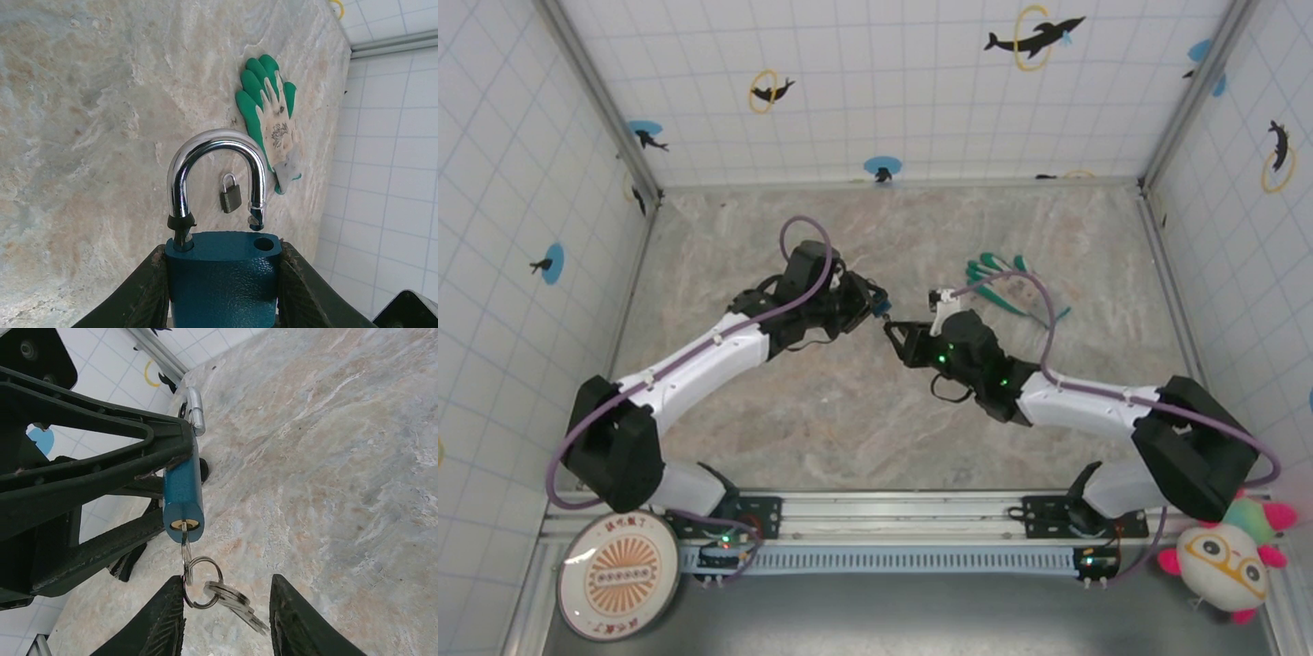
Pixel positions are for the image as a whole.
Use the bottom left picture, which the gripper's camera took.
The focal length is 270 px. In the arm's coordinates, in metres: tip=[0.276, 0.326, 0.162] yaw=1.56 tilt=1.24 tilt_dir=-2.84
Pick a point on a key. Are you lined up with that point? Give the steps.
Key: pixel (184, 533)
Going straight down, the gripper lands at: (371, 643)
Offset right in the picture: about -0.005 m
Offset up in the picture: about 0.018 m
Picture right, in the arm's axes = (cos(yaw), sin(yaw)) = (cos(1.56), sin(1.56)) = (0.011, 1.000)
Picture up, in the arm's axes = (-sin(yaw), cos(yaw)) = (-1.000, 0.011)
Move = offset right * picture right + offset up * picture up = -0.005 * (0.011, 1.000) + 0.018 * (-1.000, 0.011) = (-0.018, -0.005) m
Goal = tip + move = (0.276, 0.326) + (-0.018, -0.005) = (0.258, 0.321) m
Distance to move = sqrt((-0.018)^2 + (-0.005)^2) = 0.019 m
Lined up (within 0.02 m)? 0.019 < 0.02, so yes
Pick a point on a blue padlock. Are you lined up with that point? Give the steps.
Blue padlock: pixel (183, 495)
Going straight down, the gripper lands at: (371, 643)
Offset right in the picture: about 0.007 m (as if seen from straight overhead; perspective puts the point's pixel left of the landing spot)
Offset up in the picture: about 0.021 m
Picture right, in the arm's axes = (cos(yaw), sin(yaw)) = (cos(1.56), sin(1.56)) = (0.011, 1.000)
Picture up, in the arm's axes = (-sin(yaw), cos(yaw)) = (-1.000, 0.011)
Move = offset right * picture right + offset up * picture up = 0.007 * (0.011, 1.000) + 0.021 * (-1.000, 0.011) = (-0.021, 0.007) m
Goal = tip + move = (0.276, 0.326) + (-0.021, 0.007) = (0.255, 0.333) m
Distance to move = sqrt((-0.021)^2 + 0.007^2) = 0.022 m
Lined up (within 0.02 m)? 0.022 >= 0.02, so no
